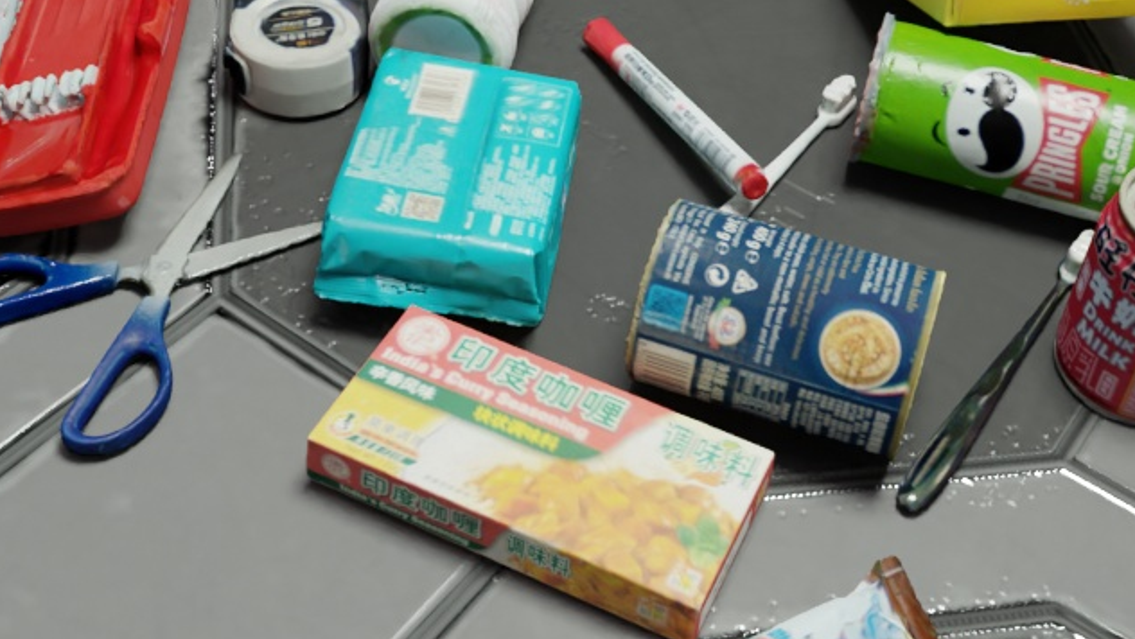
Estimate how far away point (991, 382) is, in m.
0.675
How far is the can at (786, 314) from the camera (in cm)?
64.3
